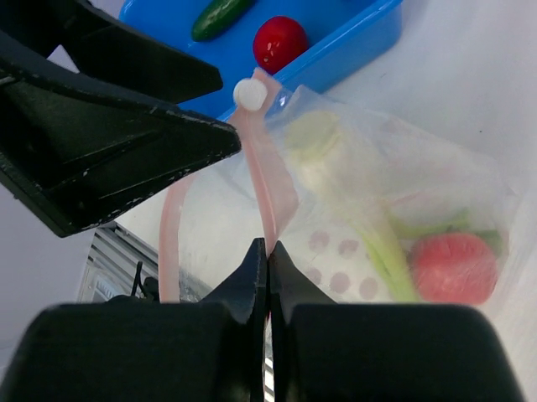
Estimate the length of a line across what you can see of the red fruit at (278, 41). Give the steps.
True span ≈ 7.2 cm
Endpoints: (256, 58), (300, 25)
Span in the image = √((300 - 256)² + (58 - 25)²) = 55 px
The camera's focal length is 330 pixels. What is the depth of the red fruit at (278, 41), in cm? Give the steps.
Distance from the camera = focal length · true span / span in the image = 330 · 7.2 / 55 = 43.2 cm
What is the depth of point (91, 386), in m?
0.030
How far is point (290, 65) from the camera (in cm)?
35.9
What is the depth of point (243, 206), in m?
0.534
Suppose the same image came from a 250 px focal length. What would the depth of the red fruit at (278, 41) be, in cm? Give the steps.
Distance from the camera = focal length · true span / span in the image = 250 · 7.2 / 55 = 32.7 cm
